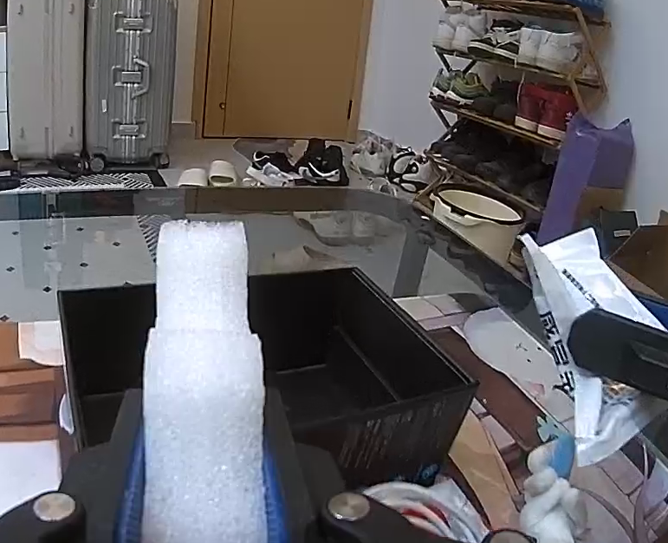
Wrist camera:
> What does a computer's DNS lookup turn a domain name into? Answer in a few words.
An IP address
> What depth does the camera see the foam seen at column 204, row 402 at? (Unit: inches) Round it. Answer in JSON.
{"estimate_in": 4}
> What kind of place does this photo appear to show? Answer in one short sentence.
It looks like a room in a home, with a shoe rack and a door in the background.
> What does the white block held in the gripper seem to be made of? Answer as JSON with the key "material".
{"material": "foam"}
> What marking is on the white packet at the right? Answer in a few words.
Large dark printed characters
> Are the camera and the spot at pixel column 55, row 523 more than 1.6 inches apart? Answer in JSON.
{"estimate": true}
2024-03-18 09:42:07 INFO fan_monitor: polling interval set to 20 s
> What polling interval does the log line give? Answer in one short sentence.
The polling interval is 20 s.
> What distance is the spot at pixel column 3, row 49 from the camera at? (Unit: inches) Round it. Answer in JSON.
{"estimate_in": 61}
> Is the bin seen at column 381, row 385 at less than 8 inches from the camera? Answer in JSON.
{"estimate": false}
